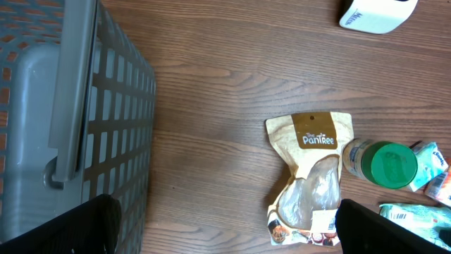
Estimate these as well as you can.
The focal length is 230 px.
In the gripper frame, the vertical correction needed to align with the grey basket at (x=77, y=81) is 4 centimeters up.
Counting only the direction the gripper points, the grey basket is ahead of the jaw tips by 6 centimeters.
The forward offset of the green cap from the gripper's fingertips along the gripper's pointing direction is 20 centimeters.
